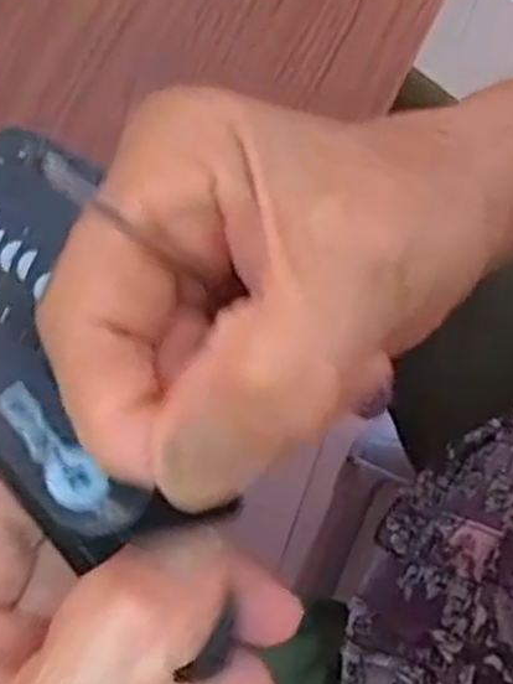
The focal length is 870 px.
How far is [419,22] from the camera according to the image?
1.092ft

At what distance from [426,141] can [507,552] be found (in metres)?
0.159

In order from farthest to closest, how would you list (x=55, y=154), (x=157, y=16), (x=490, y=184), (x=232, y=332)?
(x=157, y=16)
(x=55, y=154)
(x=490, y=184)
(x=232, y=332)

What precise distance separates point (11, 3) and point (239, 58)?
0.297 feet

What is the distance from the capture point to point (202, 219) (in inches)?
6.19

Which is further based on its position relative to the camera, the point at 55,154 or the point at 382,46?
the point at 382,46

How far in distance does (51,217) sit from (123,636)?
18.3 centimetres

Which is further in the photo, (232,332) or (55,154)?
(55,154)

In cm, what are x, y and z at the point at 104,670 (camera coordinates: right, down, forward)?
(-2.5, 5.3, 14.3)

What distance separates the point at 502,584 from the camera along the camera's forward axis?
11.13 inches

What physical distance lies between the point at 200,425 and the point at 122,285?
0.029 m

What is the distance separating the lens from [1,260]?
291 mm

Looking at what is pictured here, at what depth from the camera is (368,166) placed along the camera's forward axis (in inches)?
6.62

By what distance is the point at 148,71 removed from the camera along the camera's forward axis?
0.328m

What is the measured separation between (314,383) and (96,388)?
39mm

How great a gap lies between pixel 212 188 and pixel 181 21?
0.205 meters

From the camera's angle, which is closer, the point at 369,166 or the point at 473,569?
the point at 369,166

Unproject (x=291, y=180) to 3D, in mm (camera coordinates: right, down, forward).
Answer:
(6, -30, 159)

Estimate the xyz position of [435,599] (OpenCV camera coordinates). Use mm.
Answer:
(66, 95, 334)

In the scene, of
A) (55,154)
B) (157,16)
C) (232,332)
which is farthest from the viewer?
(157,16)

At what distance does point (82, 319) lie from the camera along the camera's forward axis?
5.98 inches

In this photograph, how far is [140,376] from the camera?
156mm

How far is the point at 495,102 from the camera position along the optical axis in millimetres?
203
